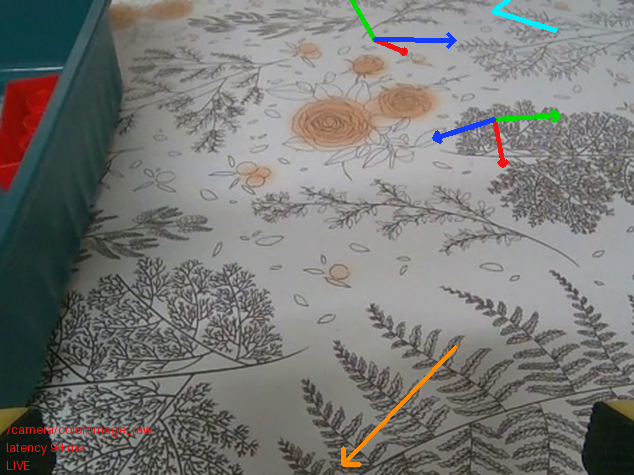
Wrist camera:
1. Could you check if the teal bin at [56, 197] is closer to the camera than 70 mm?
No
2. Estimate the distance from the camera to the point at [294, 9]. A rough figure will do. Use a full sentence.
The point at [294, 9] lies at roughly 350 mm from the camera.
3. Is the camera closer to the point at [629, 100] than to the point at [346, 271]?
No
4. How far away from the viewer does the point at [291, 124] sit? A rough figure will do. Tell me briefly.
The point at [291, 124] sits 272 mm from the camera.
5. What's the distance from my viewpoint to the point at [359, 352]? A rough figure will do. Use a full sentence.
The point at [359, 352] appears at a camera distance of 189 mm.
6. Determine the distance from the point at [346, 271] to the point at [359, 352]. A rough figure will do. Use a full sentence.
Taking depth into account, the point at [346, 271] and the point at [359, 352] are 35 mm apart.
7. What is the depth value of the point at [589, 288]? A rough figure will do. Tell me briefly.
The scene depth at the point at [589, 288] is 205 mm.
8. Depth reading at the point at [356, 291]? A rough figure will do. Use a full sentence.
Relative to the camera, the point at [356, 291] sits at a depth of 205 mm.
